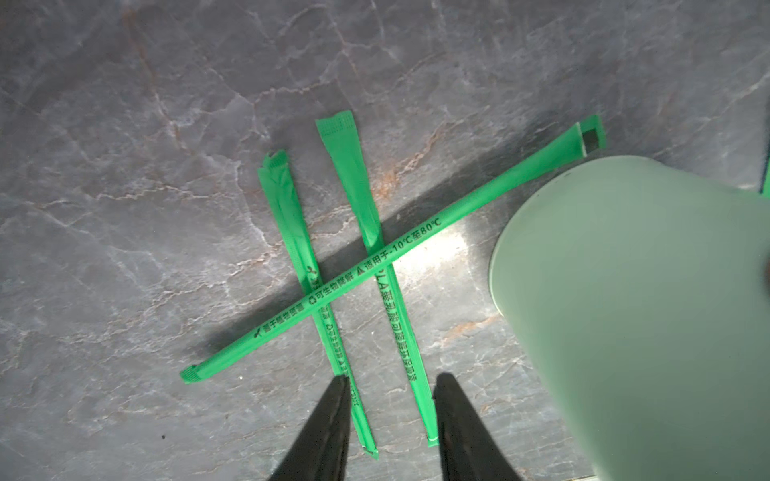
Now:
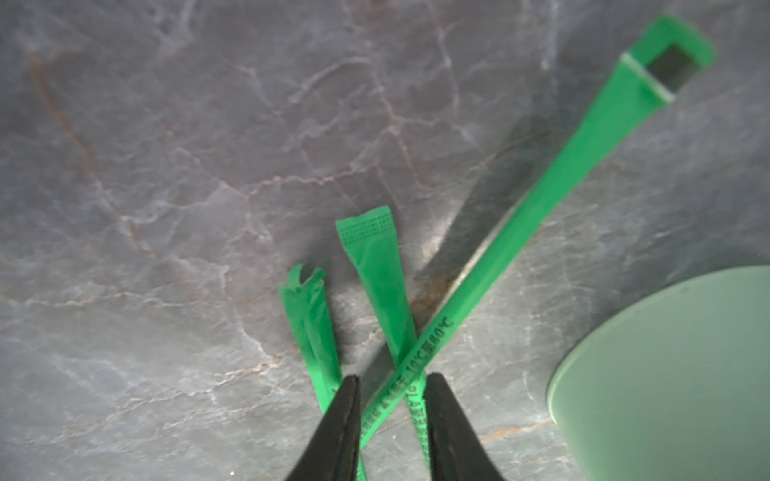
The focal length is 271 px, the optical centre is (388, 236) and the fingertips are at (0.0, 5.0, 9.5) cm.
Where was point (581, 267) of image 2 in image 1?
[489, 158]
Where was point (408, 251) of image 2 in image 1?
[364, 146]
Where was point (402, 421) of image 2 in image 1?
[377, 314]
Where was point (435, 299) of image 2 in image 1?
[388, 189]
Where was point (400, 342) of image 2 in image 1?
[368, 227]
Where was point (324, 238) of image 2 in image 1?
[304, 136]
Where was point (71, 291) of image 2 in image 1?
[130, 185]
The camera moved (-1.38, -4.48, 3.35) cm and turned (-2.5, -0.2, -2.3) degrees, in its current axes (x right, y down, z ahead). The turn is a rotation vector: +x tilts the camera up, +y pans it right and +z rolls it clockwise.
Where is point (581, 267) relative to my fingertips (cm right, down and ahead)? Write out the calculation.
Same point in image 1: (489, 158)
Lens distortion: small, but non-square pixels can throw off triangulation
Depth by eye: about 8.5 cm
Right of the camera = (x - centre x) * depth / focal length = (581 - 388) * 8.5 / 271 = 6.1 cm
Down from the camera = (y - centre y) * depth / focal length = (267 - 236) * 8.5 / 271 = 1.0 cm
Offset = (right, down, depth) - fingertips = (6.1, 1.0, 8.5) - (0.0, 5.0, 9.5) = (6.1, -4.0, -1.0) cm
Between the fingers? no
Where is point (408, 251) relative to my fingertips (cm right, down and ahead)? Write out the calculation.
Same point in image 1: (364, 146)
Lens distortion: small, but non-square pixels can throw off triangulation
Depth by eye: about 7.9 cm
Right of the camera = (x - centre x) * depth / focal length = (408 - 388) * 7.9 / 271 = 0.6 cm
Down from the camera = (y - centre y) * depth / focal length = (251 - 236) * 7.9 / 271 = 0.4 cm
Offset = (right, down, depth) - fingertips = (0.6, 0.4, 7.9) - (0.0, 5.0, 9.5) = (0.6, -4.6, -1.6) cm
Between the fingers? no
